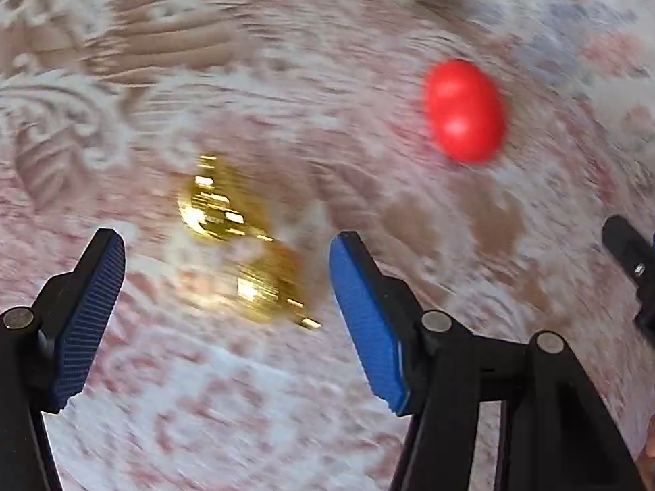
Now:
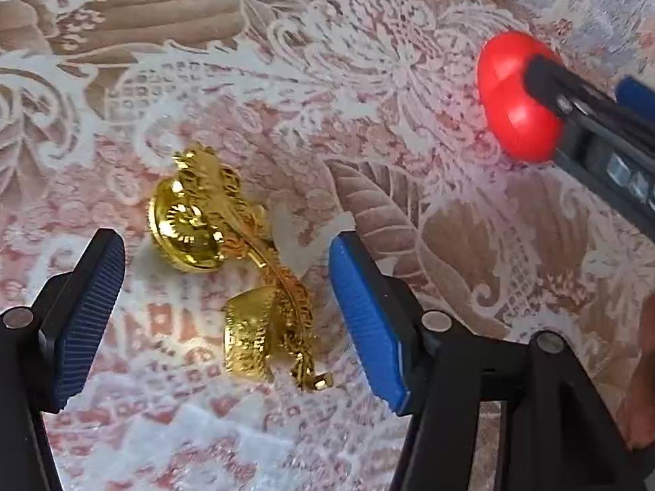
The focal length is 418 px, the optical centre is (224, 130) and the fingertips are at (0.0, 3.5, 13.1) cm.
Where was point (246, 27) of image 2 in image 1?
[240, 54]
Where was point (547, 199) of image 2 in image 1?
[483, 193]
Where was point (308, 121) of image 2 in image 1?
[290, 131]
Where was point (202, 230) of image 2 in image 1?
[218, 215]
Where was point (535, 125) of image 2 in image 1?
[474, 135]
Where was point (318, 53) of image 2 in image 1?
[297, 76]
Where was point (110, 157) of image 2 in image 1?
[143, 159]
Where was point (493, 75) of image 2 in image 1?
[439, 94]
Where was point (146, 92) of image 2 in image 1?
[167, 107]
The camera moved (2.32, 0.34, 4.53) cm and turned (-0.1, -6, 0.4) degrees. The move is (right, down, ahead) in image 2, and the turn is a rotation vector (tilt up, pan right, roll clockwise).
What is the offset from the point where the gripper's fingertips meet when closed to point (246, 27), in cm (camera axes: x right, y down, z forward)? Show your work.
Same point in image 1: (240, 54)
Lens distortion: small
With the camera's turn undone = (240, 54) rotated by (0.1, 6, -0.4) degrees = (284, 52)
Shift in x = 284 - 246 = 38 px
Pixels from centre = 284 - 224 = 60 px
Depth = (focal length · move right - pixels from centre · move ahead) / shift = (418 · 2.32 - 60 · 4.53) / 38 = (969.76 - 271.8) / 38 = 697.96 / 38 = 18.4 cm
Right of the camera = (x - centre x) · depth / focal length = (246 - 224) · 18.4 / 418 = 1.0 cm
Down from the camera = (y - centre y) · depth / focal length = (27 - 130) · 18.4 / 418 = -4.5 cm
From the fingertips = (right, down, depth) - fingertips = (1.0, -4.5, 18.4) - (0.0, 3.5, 13.1) = (1.0, -8.0, 5.3) cm
Would the fingertips close on that exact spot? no
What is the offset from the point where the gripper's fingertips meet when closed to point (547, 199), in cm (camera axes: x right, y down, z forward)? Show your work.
Same point in image 1: (483, 193)
Lens distortion: too large to triangulate
Estimated depth ≈ 17.0 cm
Right of the camera ≈ 17.2 cm
Down from the camera ≈ 3.7 cm
From the fingertips = (right, down, depth) - fingertips = (17.2, 3.7, 17.0) - (0.0, 3.5, 13.1) = (17.2, 0.2, 3.9) cm
Would the fingertips close on that exact spot? no
